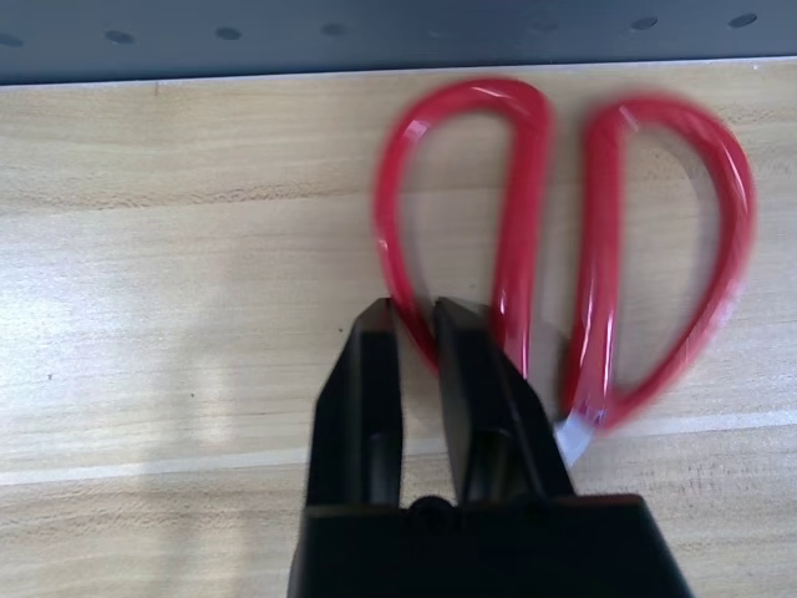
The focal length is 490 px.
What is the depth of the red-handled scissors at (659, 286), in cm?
14.4
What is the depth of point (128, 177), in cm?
15.0
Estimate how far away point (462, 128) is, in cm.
14.6
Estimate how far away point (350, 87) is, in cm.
14.3
